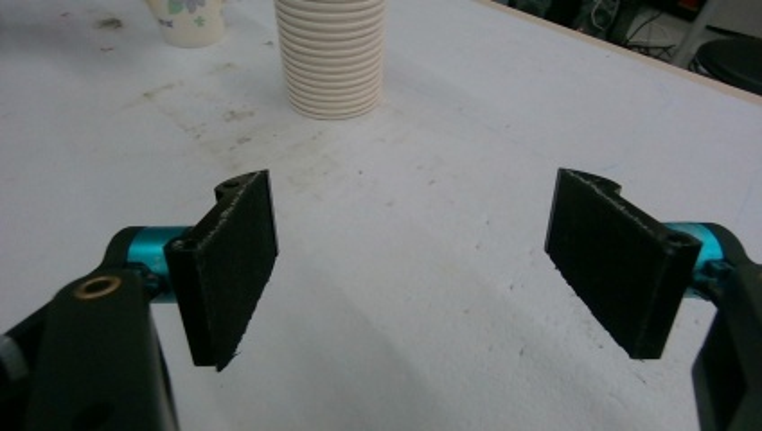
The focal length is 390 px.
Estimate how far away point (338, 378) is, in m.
0.158
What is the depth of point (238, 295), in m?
0.084
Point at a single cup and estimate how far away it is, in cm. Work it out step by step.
Pixel: (189, 20)
Opposite edges: (159, 24), (223, 24)
Span in pixels = 223 - 159 = 64 px
Real span: about 5.2 cm
Distance from the camera = focal length * real span / span in pixels = 390 * 5.2 / 64 = 31.7 cm
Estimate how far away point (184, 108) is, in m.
0.281
